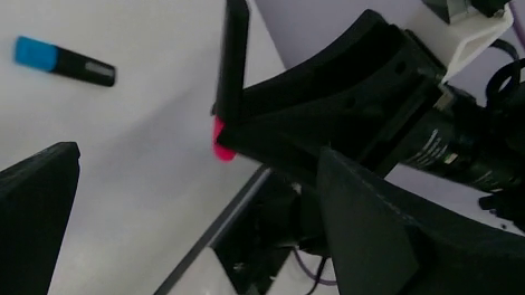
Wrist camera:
I'm aiming for the blue cap seen at (31, 53): left or right from here?
=> Easy: left.
What is the depth gap between the gripper fingertips and the blue cap seen at (31, 53), along the approach direction only?
=> It's 0.201 metres.
